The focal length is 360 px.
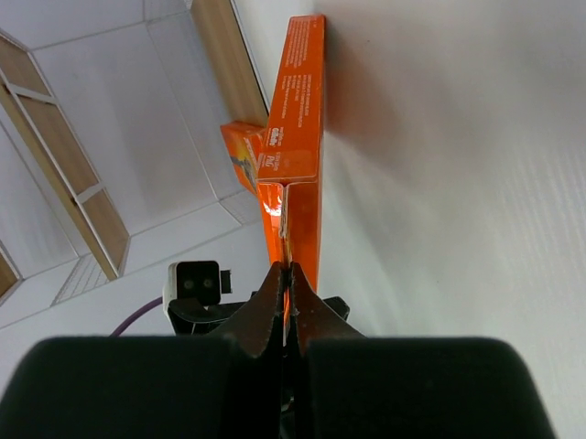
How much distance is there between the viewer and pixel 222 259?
67.2 cm

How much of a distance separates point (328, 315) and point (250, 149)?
37.4 cm

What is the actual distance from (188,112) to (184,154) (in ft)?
0.226

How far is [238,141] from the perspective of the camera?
48.1 cm

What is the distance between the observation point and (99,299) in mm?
623

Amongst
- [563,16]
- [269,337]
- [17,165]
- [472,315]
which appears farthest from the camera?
[17,165]

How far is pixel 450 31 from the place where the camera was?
6.36 inches

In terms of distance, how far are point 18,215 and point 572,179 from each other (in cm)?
71.2

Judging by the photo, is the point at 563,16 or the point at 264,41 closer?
the point at 563,16

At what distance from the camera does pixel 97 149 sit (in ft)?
1.894

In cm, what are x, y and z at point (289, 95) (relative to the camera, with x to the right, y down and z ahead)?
(-0.1, -6.4, 18.4)

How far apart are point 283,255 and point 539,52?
12.2 cm

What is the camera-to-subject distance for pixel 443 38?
16.7 cm

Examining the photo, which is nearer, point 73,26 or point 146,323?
point 73,26

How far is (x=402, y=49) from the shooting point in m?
0.193

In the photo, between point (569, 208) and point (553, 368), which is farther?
point (553, 368)

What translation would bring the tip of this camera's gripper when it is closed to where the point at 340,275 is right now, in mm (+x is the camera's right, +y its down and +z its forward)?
(63, 49, 300)

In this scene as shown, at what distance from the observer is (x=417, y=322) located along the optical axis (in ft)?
1.012

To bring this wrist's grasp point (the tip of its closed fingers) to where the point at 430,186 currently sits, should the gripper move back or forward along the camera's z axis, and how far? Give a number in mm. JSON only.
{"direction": "forward", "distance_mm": 70}

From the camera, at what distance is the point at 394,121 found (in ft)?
0.742

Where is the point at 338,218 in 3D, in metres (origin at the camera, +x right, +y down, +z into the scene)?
(0.049, -0.002, 0.377)

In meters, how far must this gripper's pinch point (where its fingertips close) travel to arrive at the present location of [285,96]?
0.092

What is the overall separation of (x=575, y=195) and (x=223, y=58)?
0.440 meters

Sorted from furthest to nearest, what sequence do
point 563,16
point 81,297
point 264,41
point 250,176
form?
point 81,297, point 250,176, point 264,41, point 563,16

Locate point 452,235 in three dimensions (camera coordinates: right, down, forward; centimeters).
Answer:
(9.9, 0.9, 21.9)

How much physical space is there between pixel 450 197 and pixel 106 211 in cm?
46.0

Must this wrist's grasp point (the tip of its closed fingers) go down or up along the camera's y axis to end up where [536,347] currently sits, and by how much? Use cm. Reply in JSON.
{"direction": "down", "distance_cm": 4.9}
